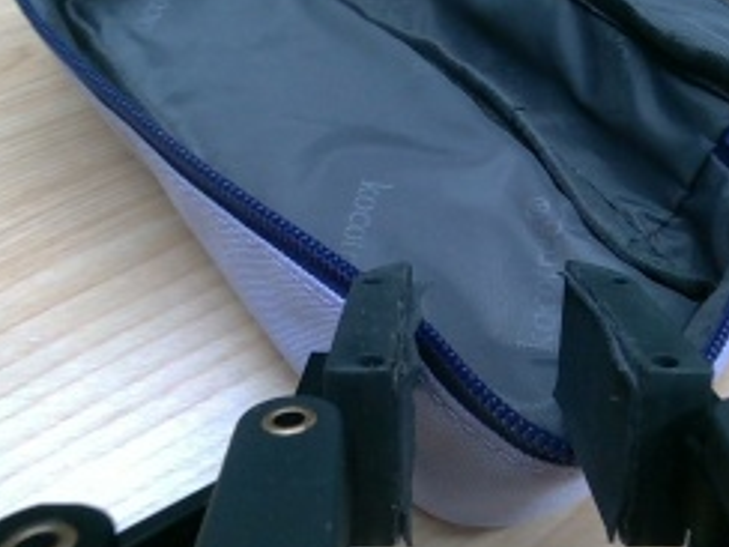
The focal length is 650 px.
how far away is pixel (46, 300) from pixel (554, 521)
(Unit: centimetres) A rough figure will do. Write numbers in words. Thirteen centimetres
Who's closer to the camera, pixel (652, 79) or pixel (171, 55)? Pixel (652, 79)
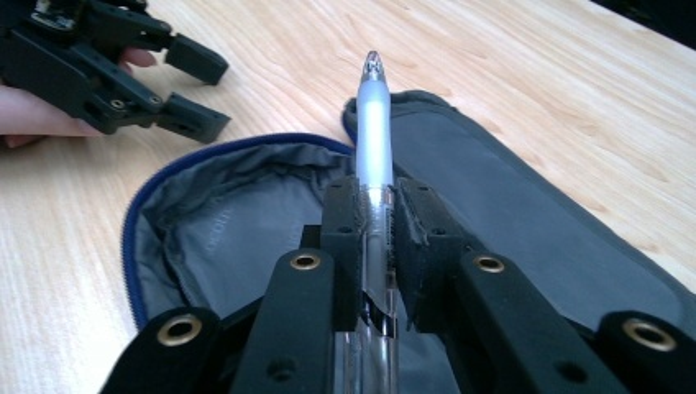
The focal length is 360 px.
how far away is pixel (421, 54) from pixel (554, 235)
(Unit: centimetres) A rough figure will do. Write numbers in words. Twenty centimetres
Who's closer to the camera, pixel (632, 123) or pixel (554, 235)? Pixel (554, 235)
